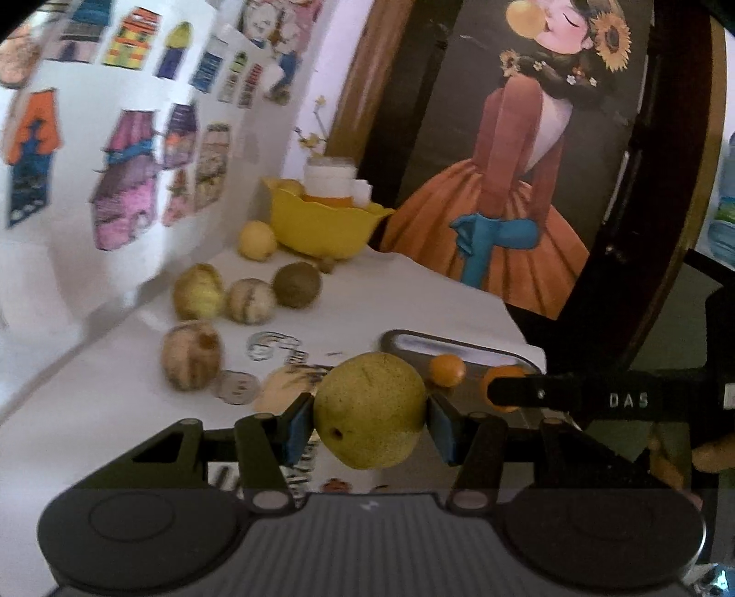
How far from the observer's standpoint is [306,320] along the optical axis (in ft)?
1.206

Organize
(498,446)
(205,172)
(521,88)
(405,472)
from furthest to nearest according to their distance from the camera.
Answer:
1. (521,88)
2. (205,172)
3. (405,472)
4. (498,446)

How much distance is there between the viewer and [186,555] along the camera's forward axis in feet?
0.128

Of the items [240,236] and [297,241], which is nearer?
[240,236]

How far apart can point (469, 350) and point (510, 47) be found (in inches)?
32.46

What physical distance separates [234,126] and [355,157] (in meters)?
0.301

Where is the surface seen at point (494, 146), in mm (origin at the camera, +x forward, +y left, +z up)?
(757, -321, 441)

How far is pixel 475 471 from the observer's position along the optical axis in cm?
6.9

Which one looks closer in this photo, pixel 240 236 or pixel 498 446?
pixel 498 446

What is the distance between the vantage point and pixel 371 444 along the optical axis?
0.130 meters

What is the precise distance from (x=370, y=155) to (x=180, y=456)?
2.791 ft

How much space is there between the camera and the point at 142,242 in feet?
0.807

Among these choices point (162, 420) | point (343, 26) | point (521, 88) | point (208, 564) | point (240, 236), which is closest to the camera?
point (208, 564)

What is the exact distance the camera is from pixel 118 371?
0.667ft

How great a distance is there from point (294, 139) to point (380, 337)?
1.406 ft

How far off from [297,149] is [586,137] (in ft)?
2.539

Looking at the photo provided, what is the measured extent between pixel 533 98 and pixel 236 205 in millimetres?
783

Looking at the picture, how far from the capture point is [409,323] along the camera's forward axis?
438 mm

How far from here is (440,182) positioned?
0.813 m

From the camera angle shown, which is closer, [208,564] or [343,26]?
[208,564]

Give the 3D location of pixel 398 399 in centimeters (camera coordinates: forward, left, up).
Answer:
(13.4, -1.1, -3.2)

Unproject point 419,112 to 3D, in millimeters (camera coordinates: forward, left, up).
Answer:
(736, -122, 514)

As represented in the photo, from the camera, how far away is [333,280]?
1.596 ft
